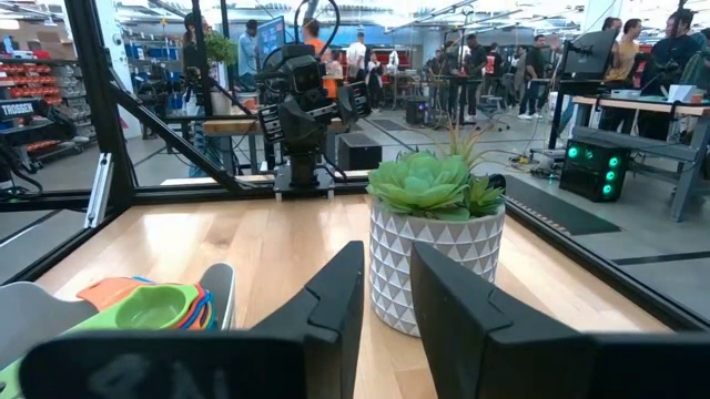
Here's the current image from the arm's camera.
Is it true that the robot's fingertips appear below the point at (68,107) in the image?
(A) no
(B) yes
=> (B) yes
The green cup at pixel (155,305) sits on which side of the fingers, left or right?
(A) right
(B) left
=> (B) left
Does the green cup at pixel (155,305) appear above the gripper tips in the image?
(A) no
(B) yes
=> (A) no
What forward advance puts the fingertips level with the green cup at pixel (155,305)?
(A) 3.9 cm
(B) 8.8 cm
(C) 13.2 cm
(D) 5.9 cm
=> (C) 13.2 cm
